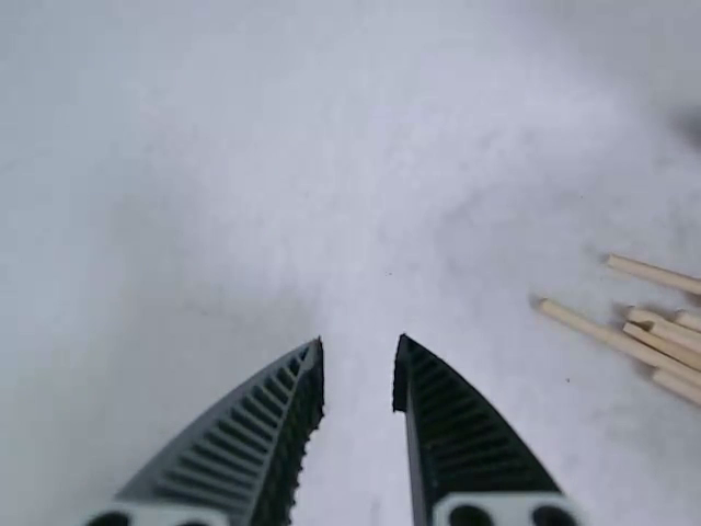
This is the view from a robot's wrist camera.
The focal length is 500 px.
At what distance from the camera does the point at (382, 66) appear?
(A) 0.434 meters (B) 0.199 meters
(B)

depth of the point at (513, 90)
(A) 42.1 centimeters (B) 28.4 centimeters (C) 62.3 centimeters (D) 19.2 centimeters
(D)

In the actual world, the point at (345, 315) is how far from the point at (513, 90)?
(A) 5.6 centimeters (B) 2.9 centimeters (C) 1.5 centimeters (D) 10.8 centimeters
(D)

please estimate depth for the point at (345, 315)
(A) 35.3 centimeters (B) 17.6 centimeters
(B)

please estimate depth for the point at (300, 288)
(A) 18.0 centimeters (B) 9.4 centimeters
(A)

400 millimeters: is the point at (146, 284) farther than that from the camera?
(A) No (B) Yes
(A)

